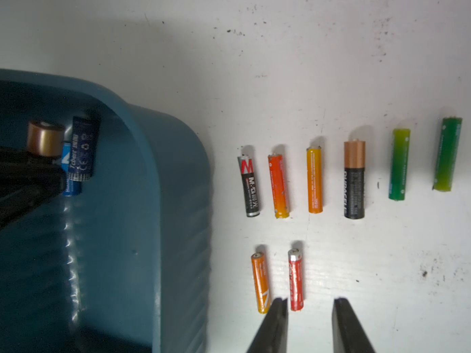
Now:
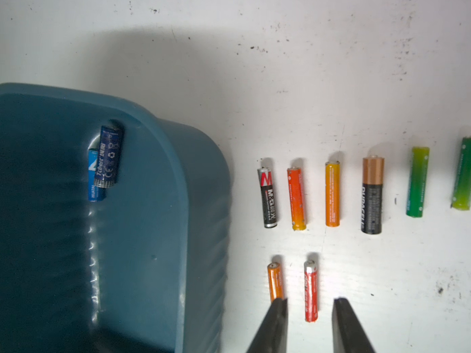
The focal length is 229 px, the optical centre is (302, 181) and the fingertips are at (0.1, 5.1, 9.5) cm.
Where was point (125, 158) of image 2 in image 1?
[101, 150]
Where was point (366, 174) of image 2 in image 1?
[348, 158]
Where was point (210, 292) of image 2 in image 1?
[191, 284]
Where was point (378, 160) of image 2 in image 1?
[359, 143]
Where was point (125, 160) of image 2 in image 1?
[100, 152]
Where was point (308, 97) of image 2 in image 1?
[287, 81]
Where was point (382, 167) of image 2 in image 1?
[363, 150]
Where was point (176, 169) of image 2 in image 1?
[146, 154]
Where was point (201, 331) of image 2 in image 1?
[183, 324]
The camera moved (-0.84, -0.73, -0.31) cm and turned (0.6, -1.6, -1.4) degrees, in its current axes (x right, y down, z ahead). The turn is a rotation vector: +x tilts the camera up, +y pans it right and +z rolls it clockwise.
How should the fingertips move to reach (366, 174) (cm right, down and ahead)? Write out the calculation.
In image 1: (348, 158)
Lens distortion: small, but non-square pixels can throw off triangulation
Depth ≈ 15.0 cm
Right of the camera = (x - centre x) × depth / focal length = (366 - 302) × 15.0 / 229 = 4.2 cm
Down from the camera = (y - centre y) × depth / focal length = (174 - 181) × 15.0 / 229 = -0.5 cm
From the fingertips = (right, down, depth) - fingertips = (4.2, -0.5, 15.0) - (0.1, 5.1, 9.5) = (4.1, -5.6, 5.5) cm
Would the fingertips close on that exact spot? no
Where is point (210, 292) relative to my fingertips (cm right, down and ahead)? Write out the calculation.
In image 1: (191, 284)
Lens distortion: small
With the camera's turn undone = (191, 284) rotated by (-0.6, 1.6, 1.4) degrees = (196, 283)
Parallax in x = 196 - 210 = -14 px
Pixels from centre = 196 - 302 = -106 px
Depth = (focal length × move right - pixels from centre × move ahead) / parallax = (229 × (-0.84) - (-106) × (-0.31)) / (-14) = (-192.36 - 32.86) / (-14) = -225.22 / (-14) = 16.1 cm
Right of the camera ≈ -6.5 cm
Down from the camera ≈ 7.3 cm
From the fingertips = (right, down, depth) - fingertips = (-6.5, 7.3, 16.1) - (0.1, 5.1, 9.5) = (-6.6, 2.2, 6.6) cm
Would the fingertips close on that exact spot? no
